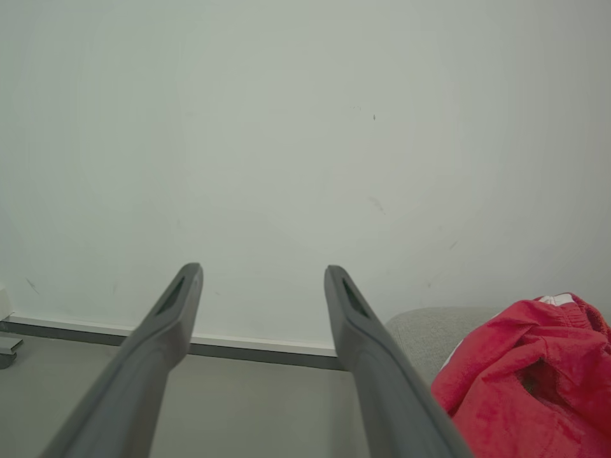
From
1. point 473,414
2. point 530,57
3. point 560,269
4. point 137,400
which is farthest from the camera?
point 560,269

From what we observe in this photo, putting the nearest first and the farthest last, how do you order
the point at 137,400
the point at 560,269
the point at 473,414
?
1. the point at 137,400
2. the point at 473,414
3. the point at 560,269

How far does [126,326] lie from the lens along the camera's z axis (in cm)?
77.8

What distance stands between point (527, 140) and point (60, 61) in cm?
90.3

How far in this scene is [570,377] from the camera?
0.250m

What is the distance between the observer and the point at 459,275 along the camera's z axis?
2.250 ft

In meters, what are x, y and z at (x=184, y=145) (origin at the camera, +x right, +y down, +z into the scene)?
(-0.249, -0.173, 0.627)

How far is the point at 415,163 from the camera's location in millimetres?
620

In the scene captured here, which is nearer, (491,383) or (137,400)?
(137,400)

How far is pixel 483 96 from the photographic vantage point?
0.579m

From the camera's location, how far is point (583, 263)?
66.2cm

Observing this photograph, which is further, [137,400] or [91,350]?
[91,350]

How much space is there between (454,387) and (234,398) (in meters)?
0.556

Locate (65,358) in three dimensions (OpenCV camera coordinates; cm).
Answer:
(-65.3, 35.2, 73.8)

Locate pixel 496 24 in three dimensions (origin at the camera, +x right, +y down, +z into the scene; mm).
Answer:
(305, -328, 545)

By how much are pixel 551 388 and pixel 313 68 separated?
1.825 ft

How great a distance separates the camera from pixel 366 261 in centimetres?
68.6

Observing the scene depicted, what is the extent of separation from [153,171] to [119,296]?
356 millimetres

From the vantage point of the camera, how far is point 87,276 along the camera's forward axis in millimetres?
735

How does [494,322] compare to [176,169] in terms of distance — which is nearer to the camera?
[494,322]

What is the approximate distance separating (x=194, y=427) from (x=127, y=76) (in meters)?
0.729

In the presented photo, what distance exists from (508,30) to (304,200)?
1.422 feet

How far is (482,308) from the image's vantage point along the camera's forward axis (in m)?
0.459
